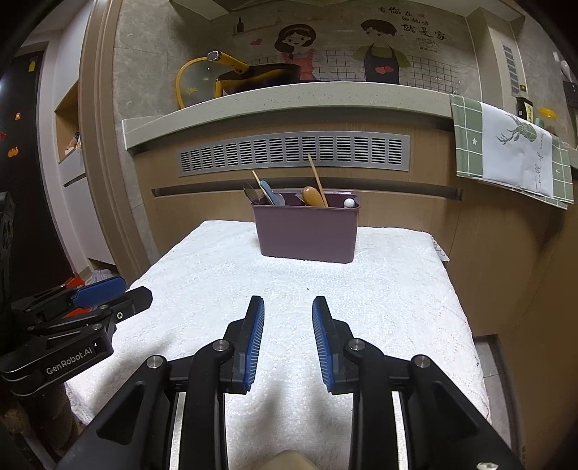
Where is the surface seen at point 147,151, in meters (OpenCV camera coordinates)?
(-0.441, -0.295, 0.552)

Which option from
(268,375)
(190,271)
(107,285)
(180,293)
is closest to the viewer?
(107,285)

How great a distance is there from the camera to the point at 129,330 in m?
0.267

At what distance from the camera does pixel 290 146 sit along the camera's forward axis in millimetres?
461

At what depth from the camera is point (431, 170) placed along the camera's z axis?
0.400m

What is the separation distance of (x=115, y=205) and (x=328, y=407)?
0.731m

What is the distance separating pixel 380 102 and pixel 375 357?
45.1cm

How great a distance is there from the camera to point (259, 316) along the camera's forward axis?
105 millimetres

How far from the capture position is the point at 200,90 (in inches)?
28.30

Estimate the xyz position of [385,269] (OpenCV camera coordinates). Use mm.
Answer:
(172, 43, 362)

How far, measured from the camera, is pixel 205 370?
64 millimetres

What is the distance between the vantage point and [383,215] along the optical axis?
0.482 m

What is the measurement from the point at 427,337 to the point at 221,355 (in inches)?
10.60

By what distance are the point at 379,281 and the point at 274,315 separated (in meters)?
0.178

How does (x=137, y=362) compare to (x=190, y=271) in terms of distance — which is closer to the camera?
(x=137, y=362)

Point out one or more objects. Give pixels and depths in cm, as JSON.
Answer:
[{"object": "metal spoon", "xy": [250, 193], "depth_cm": 39.2}]

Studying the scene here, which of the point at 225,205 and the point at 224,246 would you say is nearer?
the point at 224,246

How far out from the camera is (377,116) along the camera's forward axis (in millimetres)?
382
